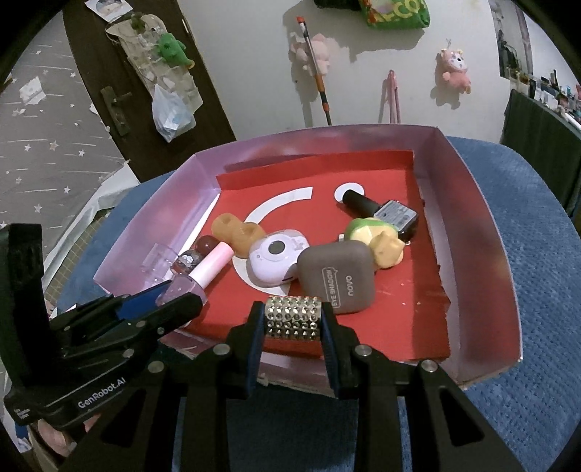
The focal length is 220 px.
(1) Estimate how far from the lens the eyeshadow case at pixel 338,280 is. In mm, please. Just the number.
Solution: 133
(2) In three-dimensional space, how far apart are the studded cylinder at pixel 292,317 and point 465,168, in mm? Just the number.
Solution: 157
(3) I'm checking: the studded cylinder at pixel 292,317 further than 60 millimetres from the camera? (yes/no)
Solution: yes
(4) please estimate depth for point 251,260
In mm, please. Just the number.
Solution: 178
(5) Compute the depth of point 385,180 in camera coordinates. In mm, please. Just the number.
Solution: 220
(6) I'd like to know which is nearer the camera: point 481,232 or point 325,101.
Solution: point 481,232
(7) What is the distance between the camera and point 329,131, in mm? Just the number.
Solution: 212
(8) how far away is point 410,322 from the camera in this shot
In mm, please. Just the number.
Solution: 130
